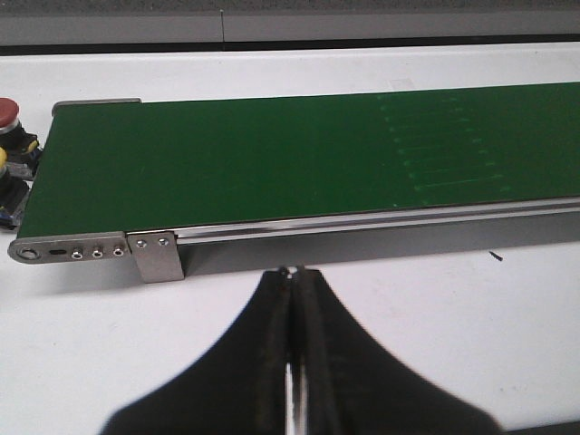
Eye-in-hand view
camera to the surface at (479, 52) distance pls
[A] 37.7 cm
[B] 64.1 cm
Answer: B
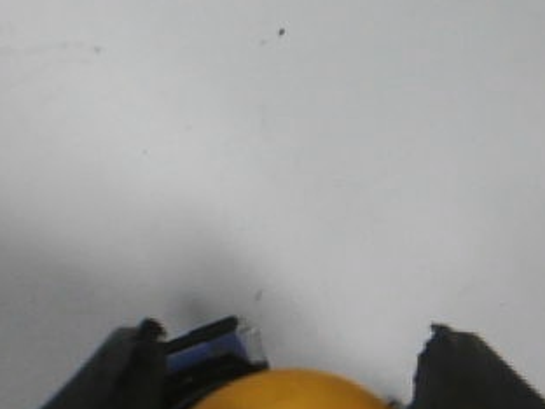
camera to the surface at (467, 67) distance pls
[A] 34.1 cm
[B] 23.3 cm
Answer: B
